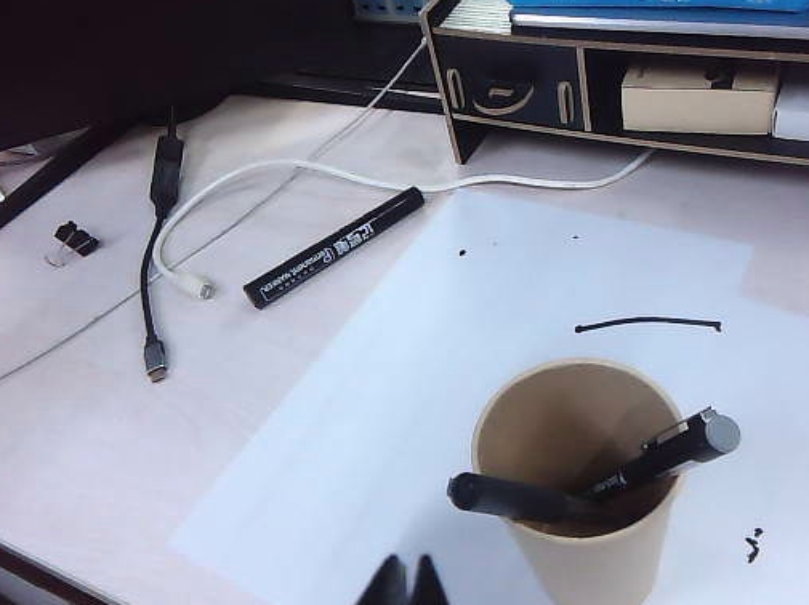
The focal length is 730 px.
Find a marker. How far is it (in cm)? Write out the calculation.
Position in the image: (332, 248)
Endpoints: (250, 298), (420, 192)
Apparent size = sqrt((420 - 250)^2 + (298 - 192)^2) = 200 px
True size: about 13.7 cm
Distance = focal length * true size / apparent size = 730 * 13.7 / 200 = 50.0 cm
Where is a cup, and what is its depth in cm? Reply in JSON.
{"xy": [571, 420], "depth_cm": 29.9}
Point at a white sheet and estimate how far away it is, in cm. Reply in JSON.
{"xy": [335, 488], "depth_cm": 37.1}
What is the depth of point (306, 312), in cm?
46.8
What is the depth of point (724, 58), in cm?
44.7
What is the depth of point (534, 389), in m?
0.285
